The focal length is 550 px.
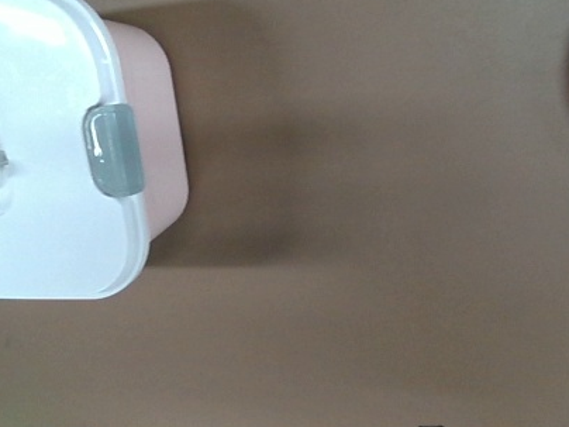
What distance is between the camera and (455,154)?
0.47 meters

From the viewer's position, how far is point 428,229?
0.50 meters

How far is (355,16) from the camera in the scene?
0.47 metres

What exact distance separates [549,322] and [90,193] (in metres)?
0.41

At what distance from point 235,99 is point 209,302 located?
0.21m

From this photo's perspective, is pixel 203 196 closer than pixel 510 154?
No

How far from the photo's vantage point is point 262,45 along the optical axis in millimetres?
496

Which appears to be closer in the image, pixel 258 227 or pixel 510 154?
pixel 510 154

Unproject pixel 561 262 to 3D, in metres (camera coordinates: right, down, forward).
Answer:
(0.243, 0.043, 0.471)

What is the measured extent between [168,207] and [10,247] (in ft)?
0.44

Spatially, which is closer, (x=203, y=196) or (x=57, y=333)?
(x=203, y=196)

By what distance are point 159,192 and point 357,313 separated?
0.735 feet

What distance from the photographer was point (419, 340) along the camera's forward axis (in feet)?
1.73

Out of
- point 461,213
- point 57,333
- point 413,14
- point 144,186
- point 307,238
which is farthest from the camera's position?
point 57,333

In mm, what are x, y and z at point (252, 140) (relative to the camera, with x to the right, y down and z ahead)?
(-30, -69, 522)

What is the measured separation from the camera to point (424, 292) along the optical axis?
512 mm

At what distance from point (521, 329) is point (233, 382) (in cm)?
30.8

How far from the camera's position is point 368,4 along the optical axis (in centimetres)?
46.2

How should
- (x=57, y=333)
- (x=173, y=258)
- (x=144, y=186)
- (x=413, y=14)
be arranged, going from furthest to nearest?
(x=57, y=333), (x=173, y=258), (x=413, y=14), (x=144, y=186)

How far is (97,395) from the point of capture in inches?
26.22

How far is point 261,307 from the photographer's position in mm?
567

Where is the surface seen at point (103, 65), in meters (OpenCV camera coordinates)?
(-0.125, -0.102, 0.382)

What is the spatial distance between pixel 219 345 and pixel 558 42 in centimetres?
43.4
